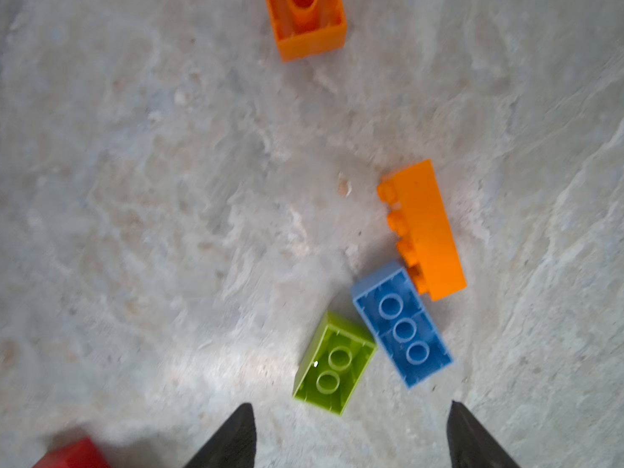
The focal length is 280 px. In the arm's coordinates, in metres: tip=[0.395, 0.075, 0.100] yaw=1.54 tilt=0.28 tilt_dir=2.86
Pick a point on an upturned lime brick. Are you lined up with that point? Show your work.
Upturned lime brick: pixel (335, 365)
Going straight down, the gripper lands at: (340, 323)
Offset right in the image ~ -0.002 m
Offset up in the image ~ -0.024 m
Image right, in the arm's axes = (cos(yaw), sin(yaw)) = (cos(1.54), sin(1.54)) = (0.031, 1.000)
Image up, in the arm's axes = (-sin(yaw), cos(yaw)) = (-1.000, 0.031)
Move = offset right * image right + offset up * image up = -0.002 * (0.031, 1.000) + (-0.024) * (-1.000, 0.031) = (0.024, -0.003) m
Goal = tip + move = (0.395, 0.075) + (0.024, -0.003) = (0.419, 0.072) m
Distance to move = sqrt(0.024**2 + (-0.003)**2) = 0.024 m
Lined up (within 0.02 m)? 0.024 >= 0.02, so no
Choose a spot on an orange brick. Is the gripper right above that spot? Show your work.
Orange brick: pixel (426, 231)
Going straight down, the gripper lands at: (340, 323)
Offset right in the image ~ 0.042 m
Offset up in the image ~ 0.050 m
Image right, in the arm's axes = (cos(yaw), sin(yaw)) = (cos(1.54), sin(1.54)) = (0.031, 1.000)
Image up, in the arm's axes = (-sin(yaw), cos(yaw)) = (-1.000, 0.031)
Move = offset right * image right + offset up * image up = 0.042 * (0.031, 1.000) + 0.050 * (-1.000, 0.031) = (-0.049, 0.044) m
Goal = tip + move = (0.395, 0.075) + (-0.049, 0.044) = (0.346, 0.119) m
Distance to move = sqrt((-0.049)**2 + 0.044**2) = 0.066 m
Lined up (within 0.02 m)? 0.066 >= 0.02, so no
